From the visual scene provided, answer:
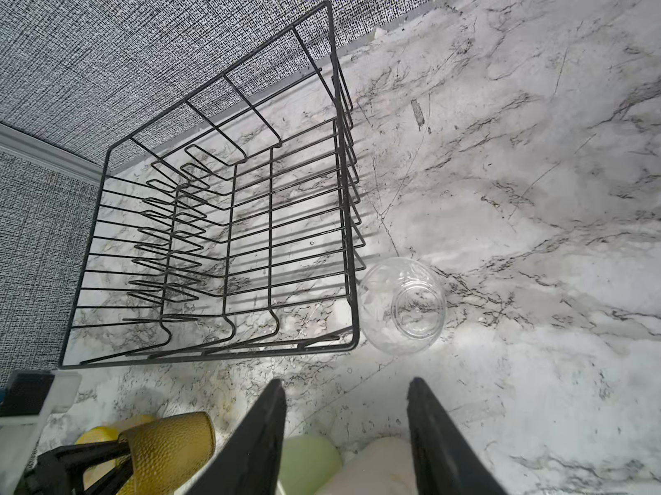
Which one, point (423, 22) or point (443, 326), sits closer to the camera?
point (443, 326)

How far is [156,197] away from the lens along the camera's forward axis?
60.2 cm

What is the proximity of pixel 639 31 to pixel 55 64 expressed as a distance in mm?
842

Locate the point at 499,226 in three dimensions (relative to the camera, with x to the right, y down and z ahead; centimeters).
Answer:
(16.7, -2.0, 26.4)

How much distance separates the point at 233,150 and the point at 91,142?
1.531 feet

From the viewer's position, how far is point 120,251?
24.63 inches

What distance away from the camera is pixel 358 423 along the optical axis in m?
0.292

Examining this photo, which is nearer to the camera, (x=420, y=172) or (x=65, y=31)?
(x=420, y=172)

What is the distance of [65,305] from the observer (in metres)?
0.719

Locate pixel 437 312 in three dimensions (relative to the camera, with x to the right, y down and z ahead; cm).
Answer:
(10.8, 6.0, 27.6)

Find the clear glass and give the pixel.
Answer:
(403, 306)

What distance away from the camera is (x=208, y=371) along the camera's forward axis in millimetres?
414

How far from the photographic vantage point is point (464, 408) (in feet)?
0.812

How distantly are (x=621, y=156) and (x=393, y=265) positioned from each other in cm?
22.1

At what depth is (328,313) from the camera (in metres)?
0.339

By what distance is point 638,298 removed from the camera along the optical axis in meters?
0.205

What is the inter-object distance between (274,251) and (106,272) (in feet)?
1.349

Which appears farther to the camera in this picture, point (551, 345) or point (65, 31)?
point (65, 31)
